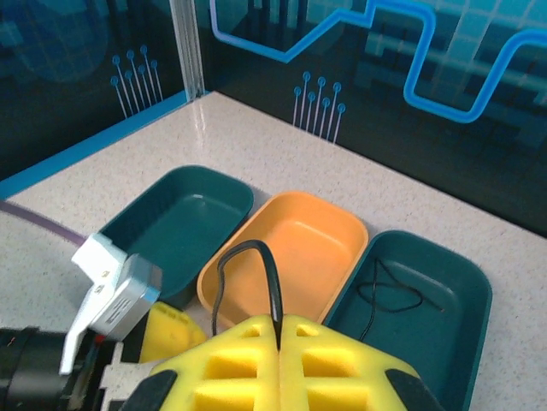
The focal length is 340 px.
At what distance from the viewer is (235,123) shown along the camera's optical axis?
2.585 ft

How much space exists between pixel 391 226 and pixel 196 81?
2.096 ft

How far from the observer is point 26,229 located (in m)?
0.549

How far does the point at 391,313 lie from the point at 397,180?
29.8cm

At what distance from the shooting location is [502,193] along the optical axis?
584 millimetres

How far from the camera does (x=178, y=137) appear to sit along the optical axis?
0.745 m

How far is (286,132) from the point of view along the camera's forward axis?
2.534ft

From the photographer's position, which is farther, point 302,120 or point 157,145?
point 302,120

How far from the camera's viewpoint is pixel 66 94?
666 millimetres

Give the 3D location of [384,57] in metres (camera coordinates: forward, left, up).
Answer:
(0.581, -0.191, 0.264)

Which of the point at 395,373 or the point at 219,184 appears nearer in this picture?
the point at 395,373

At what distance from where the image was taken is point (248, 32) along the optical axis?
2.380ft

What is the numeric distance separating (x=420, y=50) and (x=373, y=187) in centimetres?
24.8

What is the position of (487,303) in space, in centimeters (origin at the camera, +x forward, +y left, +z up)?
(41.1, -26.4, -11.7)

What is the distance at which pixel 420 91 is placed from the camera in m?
0.575

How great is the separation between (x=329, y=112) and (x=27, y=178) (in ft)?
2.035

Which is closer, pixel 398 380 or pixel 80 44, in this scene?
pixel 398 380
